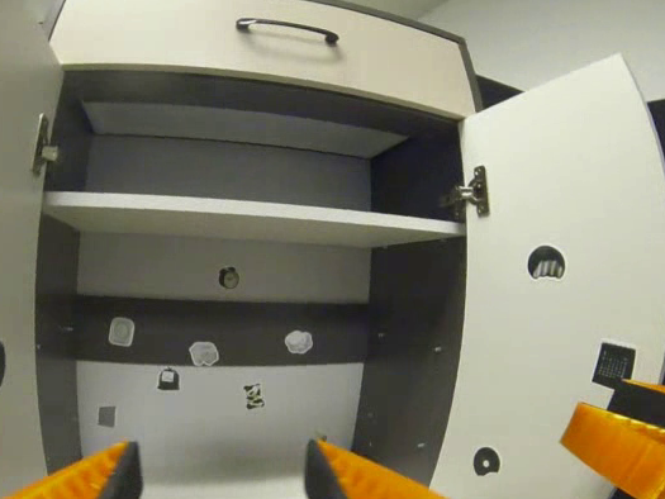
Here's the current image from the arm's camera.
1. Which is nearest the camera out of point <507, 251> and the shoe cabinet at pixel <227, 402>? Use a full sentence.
Between point <507, 251> and the shoe cabinet at pixel <227, 402>, the one more in the foreground is point <507, 251>.
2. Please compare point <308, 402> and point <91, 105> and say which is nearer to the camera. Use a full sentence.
Of point <91, 105> and point <308, 402>, the one nearer the lens is point <91, 105>.
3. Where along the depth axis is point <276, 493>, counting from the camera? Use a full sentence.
Relative to the camera, point <276, 493> sits at a depth of 20.1 inches.
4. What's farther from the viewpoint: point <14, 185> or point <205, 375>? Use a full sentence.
Of point <14, 185> and point <205, 375>, the one farther from the camera is point <205, 375>.
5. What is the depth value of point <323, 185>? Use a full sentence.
Looking through the camera, point <323, 185> is about 26.8 inches away.
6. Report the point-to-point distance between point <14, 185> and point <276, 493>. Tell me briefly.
Straight-line distance, point <14, 185> to point <276, 493>: 22.9 inches.
